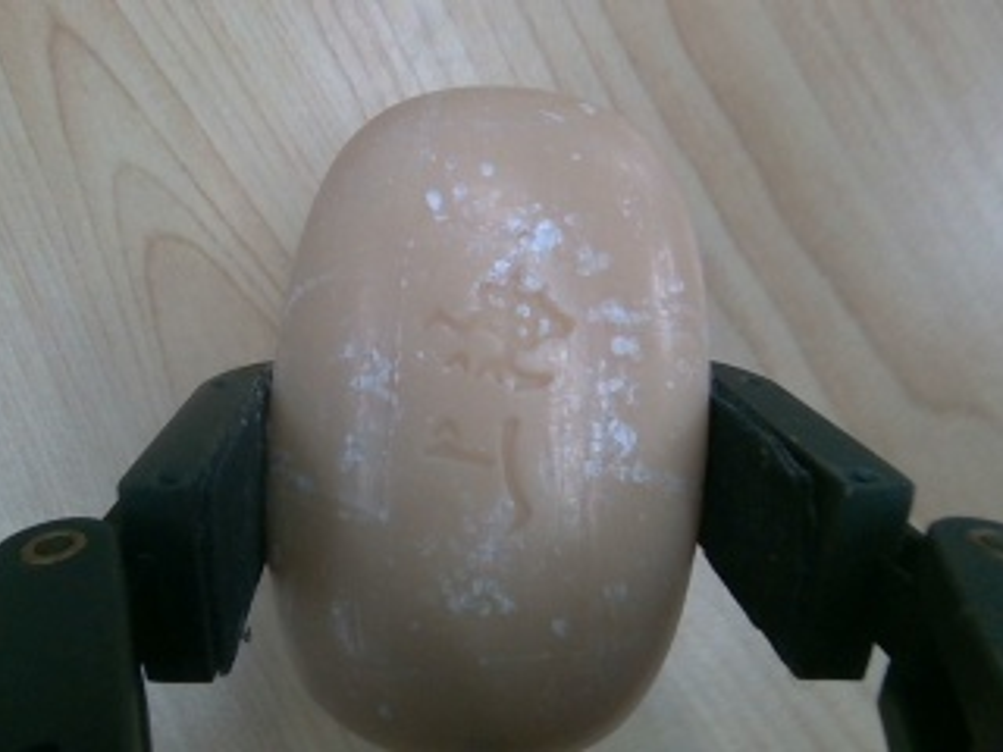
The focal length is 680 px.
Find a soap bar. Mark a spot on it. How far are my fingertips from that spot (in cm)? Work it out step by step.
Where the fingertips would meet: pixel (479, 415), depth ~ 11.2 cm
Soap bar: pixel (487, 408), depth ~ 7.0 cm
Forward = object depth - fingertip depth = 7.0 - 11.2 = -4.2 cm
Right of the fingertips ~ -0.2 cm
Down from the fingertips ~ -0.3 cm
Total distance = sqrt(forward**2 + right**2 + down**2) = sqrt((-4.2)**2 + (-0.2)**2 + (-0.3)**2) = 4.2 cm
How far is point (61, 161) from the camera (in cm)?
12.9
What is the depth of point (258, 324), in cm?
12.8
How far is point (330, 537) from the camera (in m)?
0.074
